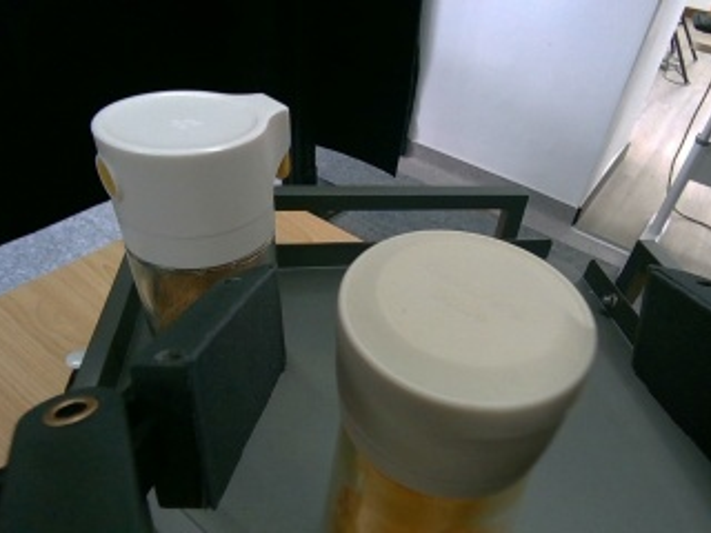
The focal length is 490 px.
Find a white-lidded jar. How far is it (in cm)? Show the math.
Pixel: (467, 334)
Edges: (339, 378), (578, 390)
Size in the image = √((578 - 339)² + (390 - 378)²) = 239 px
Physical size ≈ 4.5 cm
Distance = focal length · physical size / size in the image = 490 · 4.5 / 239 = 9.2 cm
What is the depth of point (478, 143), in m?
1.98
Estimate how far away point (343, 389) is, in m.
0.10
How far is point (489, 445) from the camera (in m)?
0.09
